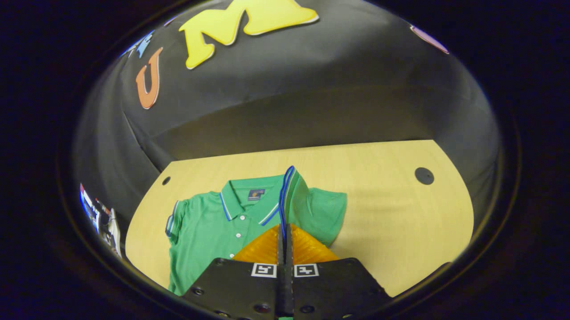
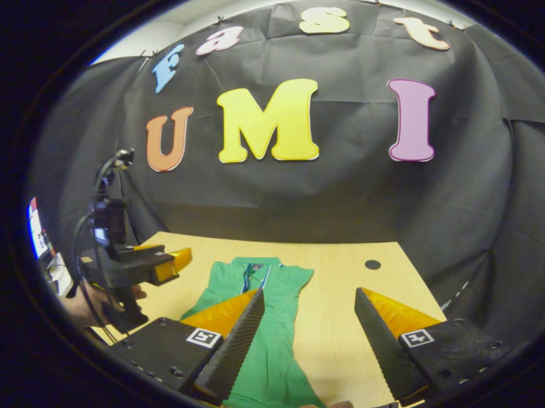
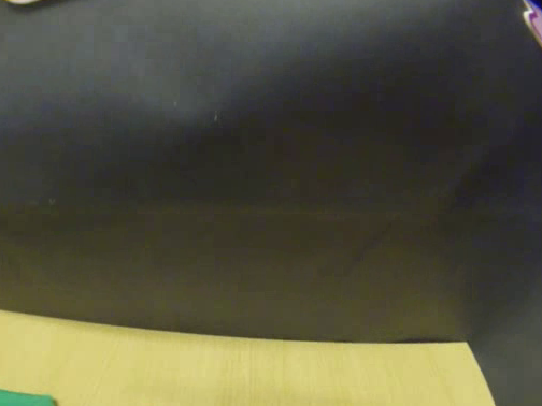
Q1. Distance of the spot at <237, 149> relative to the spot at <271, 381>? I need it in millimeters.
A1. 222 mm

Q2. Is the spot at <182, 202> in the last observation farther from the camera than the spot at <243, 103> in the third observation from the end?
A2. No

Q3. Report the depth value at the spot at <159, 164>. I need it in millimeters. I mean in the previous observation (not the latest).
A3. 743 mm

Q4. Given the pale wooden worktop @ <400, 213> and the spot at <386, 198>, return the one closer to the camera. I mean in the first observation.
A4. The pale wooden worktop @ <400, 213>

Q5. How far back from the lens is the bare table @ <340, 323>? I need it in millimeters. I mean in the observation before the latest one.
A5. 328 mm

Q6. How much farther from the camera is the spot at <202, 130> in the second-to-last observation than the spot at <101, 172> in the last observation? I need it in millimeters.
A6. 425 mm

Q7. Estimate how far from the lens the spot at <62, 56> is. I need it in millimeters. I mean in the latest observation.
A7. 174 mm

